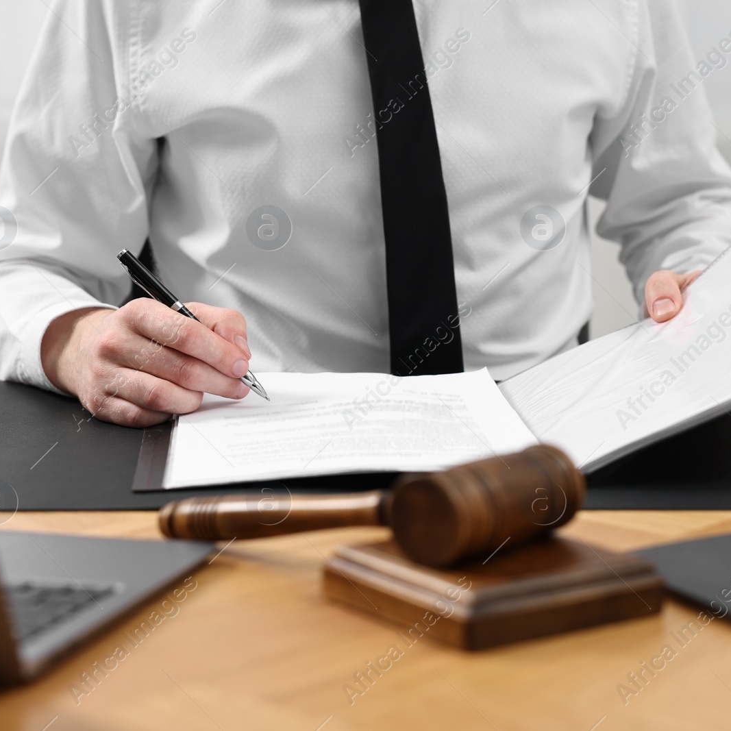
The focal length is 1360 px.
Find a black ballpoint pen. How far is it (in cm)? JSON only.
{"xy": [170, 303], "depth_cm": 96.5}
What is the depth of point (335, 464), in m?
0.749
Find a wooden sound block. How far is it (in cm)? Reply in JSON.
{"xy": [494, 590], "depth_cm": 57.5}
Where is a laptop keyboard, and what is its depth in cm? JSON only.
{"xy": [48, 604], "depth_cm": 58.3}
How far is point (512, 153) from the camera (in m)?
1.239
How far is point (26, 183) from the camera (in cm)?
117.5
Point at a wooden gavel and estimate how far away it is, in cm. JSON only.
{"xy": [412, 506], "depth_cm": 60.1}
